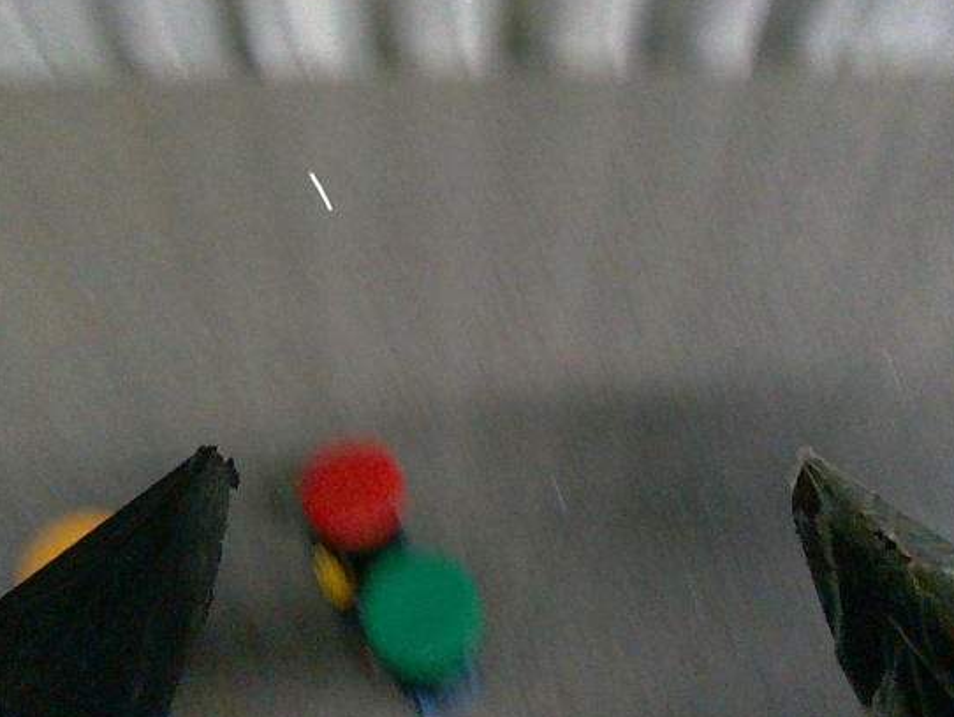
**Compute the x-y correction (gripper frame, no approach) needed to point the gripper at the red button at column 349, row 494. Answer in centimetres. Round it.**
4cm left; 11cm down

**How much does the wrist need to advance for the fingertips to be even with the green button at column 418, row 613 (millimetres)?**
Approximately 64mm

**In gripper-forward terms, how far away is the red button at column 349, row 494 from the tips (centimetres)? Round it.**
Approximately 11cm

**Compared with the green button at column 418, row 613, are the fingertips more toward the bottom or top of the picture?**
Top

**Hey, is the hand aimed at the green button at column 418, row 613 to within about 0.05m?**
No

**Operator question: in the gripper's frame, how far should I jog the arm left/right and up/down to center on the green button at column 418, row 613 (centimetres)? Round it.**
2cm left; 11cm down

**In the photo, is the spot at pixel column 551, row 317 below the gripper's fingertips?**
No

